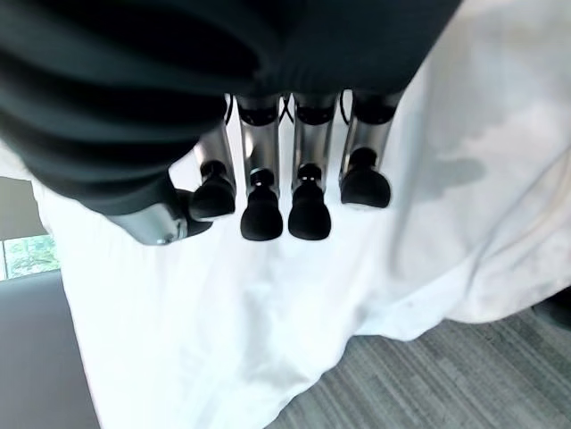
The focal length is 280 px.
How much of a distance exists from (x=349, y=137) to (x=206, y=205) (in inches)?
2.61

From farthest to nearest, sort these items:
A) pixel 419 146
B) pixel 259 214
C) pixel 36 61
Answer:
pixel 419 146, pixel 259 214, pixel 36 61

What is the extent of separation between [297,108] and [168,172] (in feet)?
0.213

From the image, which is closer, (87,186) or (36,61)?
(36,61)

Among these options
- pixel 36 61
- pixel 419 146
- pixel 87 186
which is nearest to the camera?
pixel 36 61

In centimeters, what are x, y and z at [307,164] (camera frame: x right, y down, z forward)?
(1.7, -3.0, 13.5)

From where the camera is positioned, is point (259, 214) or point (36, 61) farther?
point (259, 214)

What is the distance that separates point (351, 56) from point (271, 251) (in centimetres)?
21.7

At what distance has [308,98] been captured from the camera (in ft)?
0.371

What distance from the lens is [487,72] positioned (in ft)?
0.536

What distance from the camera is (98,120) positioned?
0.052 metres

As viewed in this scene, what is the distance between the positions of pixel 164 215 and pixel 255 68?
5.5cm

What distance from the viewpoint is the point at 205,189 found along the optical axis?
113 millimetres

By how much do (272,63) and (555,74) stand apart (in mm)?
182

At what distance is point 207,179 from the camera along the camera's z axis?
0.120 meters

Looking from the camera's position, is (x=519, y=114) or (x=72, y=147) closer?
(x=72, y=147)

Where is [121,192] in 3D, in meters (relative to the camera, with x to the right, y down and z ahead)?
(-0.040, -0.009, 0.075)

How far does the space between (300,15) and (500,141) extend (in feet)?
0.556

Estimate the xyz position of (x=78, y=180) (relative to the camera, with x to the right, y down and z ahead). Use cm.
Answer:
(-4.5, -1.1, 6.6)

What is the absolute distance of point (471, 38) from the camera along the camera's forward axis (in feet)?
0.537

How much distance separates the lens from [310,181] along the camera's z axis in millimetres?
133

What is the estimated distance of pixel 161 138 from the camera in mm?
63

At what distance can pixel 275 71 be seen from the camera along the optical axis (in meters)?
0.066
